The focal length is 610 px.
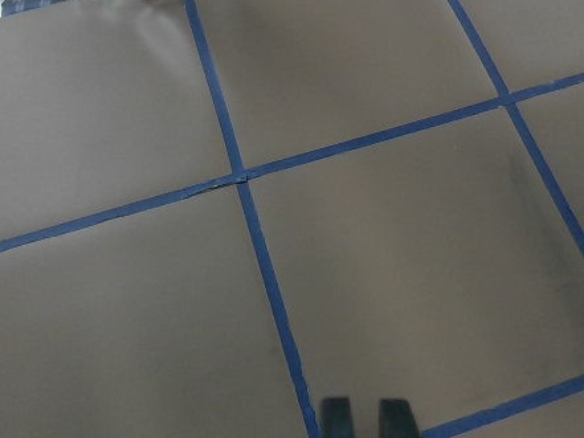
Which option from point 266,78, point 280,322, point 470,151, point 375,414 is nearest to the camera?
point 375,414

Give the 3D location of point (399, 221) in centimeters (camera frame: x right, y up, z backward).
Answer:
(8.6, -0.2, -48.8)

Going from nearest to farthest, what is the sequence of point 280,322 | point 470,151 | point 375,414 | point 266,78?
point 375,414 → point 280,322 → point 470,151 → point 266,78

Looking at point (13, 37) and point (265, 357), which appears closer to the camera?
point (265, 357)

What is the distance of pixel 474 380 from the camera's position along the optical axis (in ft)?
1.428

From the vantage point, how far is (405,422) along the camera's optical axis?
144mm

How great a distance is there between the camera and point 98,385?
17.77 inches

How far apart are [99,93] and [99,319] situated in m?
0.207

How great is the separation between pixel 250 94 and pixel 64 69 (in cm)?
17.3

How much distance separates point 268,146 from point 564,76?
0.272 m

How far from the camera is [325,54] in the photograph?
0.557m

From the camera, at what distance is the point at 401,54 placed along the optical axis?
21.76 inches

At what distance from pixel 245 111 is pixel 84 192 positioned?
0.495ft

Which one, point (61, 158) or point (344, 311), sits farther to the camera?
point (61, 158)

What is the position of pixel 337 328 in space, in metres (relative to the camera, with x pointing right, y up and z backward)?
(0.034, -0.082, -0.457)

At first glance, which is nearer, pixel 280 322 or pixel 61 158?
pixel 280 322

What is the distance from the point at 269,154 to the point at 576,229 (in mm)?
257

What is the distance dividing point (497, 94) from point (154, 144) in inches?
11.89

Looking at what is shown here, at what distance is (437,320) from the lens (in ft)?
1.491

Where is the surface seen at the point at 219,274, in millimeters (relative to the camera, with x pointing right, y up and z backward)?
(-56, -43, -479)

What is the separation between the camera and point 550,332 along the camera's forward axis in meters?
0.445

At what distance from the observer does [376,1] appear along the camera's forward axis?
1.898 ft

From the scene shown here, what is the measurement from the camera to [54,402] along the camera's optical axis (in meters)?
0.449
